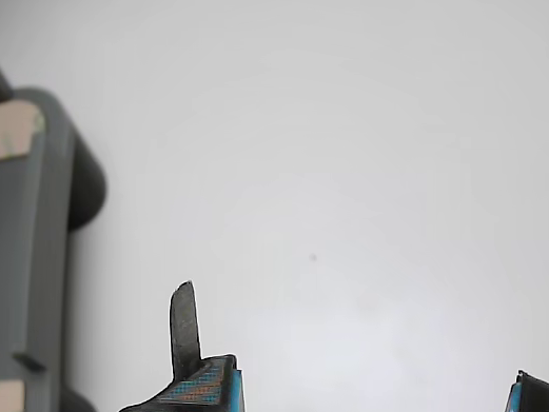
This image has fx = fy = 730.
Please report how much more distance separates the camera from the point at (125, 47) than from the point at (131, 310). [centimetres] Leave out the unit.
6.8
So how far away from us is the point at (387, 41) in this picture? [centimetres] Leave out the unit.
34.8
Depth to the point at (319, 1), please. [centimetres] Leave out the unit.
36.6
